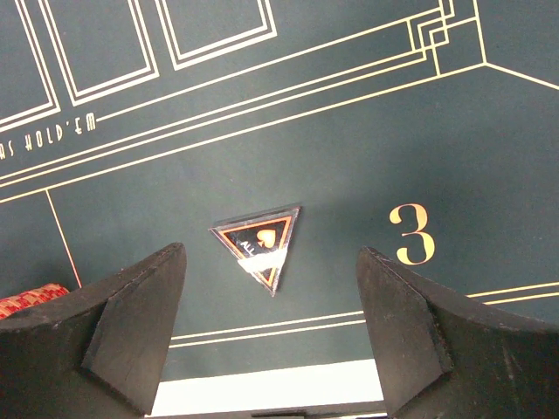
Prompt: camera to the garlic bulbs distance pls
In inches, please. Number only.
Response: Garlic bulbs not found

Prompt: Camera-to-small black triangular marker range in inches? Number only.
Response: 10.1

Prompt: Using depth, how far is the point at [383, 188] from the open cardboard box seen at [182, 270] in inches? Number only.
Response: Not in the image

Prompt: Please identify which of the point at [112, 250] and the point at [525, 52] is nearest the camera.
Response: point at [525, 52]

